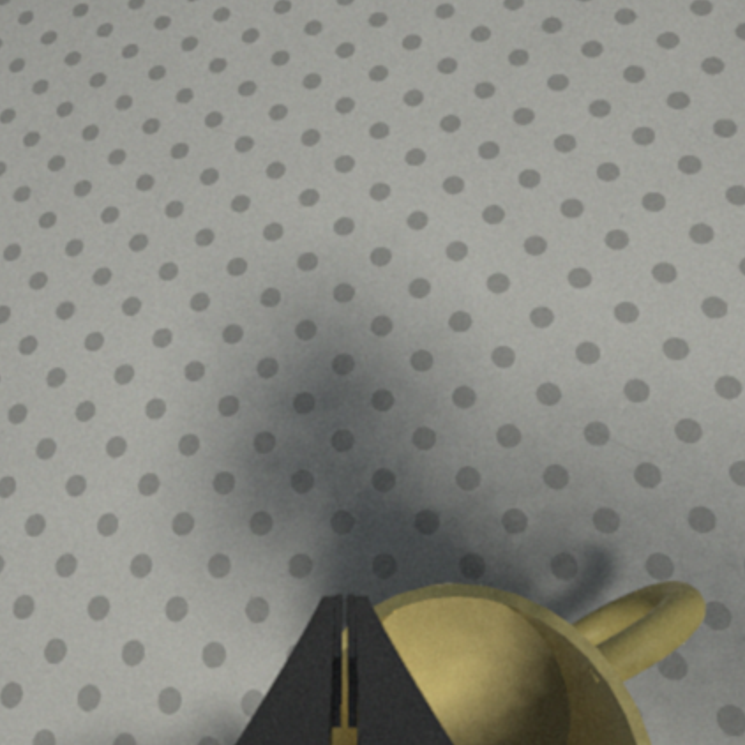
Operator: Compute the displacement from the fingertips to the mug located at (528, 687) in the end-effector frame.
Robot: 6.4 centimeters to the right; 6.5 centimeters down; 10.0 centimeters forward
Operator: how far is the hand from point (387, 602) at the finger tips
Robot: approx. 3.8 centimeters
